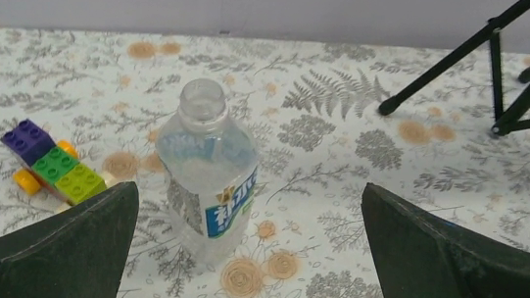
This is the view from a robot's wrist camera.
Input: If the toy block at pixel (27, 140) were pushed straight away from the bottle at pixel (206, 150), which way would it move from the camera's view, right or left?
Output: left
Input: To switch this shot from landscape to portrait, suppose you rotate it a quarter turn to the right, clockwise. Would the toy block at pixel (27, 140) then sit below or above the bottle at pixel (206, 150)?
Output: above
